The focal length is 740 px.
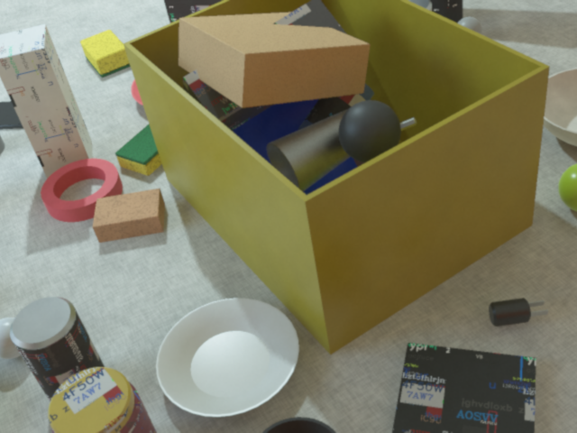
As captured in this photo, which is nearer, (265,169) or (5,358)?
(265,169)

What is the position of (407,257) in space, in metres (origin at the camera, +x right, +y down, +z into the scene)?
(0.124, 0.043, 0.779)

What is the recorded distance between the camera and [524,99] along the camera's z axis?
2.462 ft

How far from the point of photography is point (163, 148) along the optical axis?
3.249 feet

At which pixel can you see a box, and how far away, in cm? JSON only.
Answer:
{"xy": [271, 59], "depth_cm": 77.1}

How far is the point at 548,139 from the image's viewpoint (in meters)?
1.006

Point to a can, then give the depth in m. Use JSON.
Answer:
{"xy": [53, 342], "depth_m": 0.703}

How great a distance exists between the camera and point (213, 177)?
853 mm

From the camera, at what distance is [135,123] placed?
118.1cm

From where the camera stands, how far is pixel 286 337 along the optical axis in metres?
0.798

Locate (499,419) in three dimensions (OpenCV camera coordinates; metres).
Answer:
(0.199, 0.191, 0.698)

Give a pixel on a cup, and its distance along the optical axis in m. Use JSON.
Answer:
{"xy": [308, 152], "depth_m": 0.802}

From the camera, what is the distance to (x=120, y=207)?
3.219ft

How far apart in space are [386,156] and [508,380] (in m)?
0.255

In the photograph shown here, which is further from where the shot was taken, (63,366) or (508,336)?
(508,336)

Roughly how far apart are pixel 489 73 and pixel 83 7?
1003 millimetres

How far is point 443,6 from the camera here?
1223 millimetres

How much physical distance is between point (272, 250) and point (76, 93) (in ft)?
2.129

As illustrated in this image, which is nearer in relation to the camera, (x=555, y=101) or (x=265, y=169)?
(x=265, y=169)

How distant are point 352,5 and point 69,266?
50.6 cm
